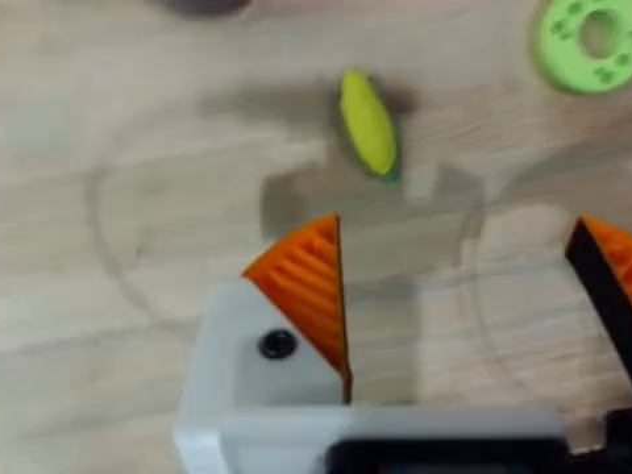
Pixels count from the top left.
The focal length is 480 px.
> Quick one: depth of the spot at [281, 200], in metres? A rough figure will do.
0.37 m
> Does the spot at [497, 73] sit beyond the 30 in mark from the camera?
No
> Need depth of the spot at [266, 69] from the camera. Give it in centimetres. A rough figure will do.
36 cm
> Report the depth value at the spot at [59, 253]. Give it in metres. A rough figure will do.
0.37 m
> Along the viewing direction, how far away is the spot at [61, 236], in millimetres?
366 mm
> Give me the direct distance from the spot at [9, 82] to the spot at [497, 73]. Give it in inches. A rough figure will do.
14 in
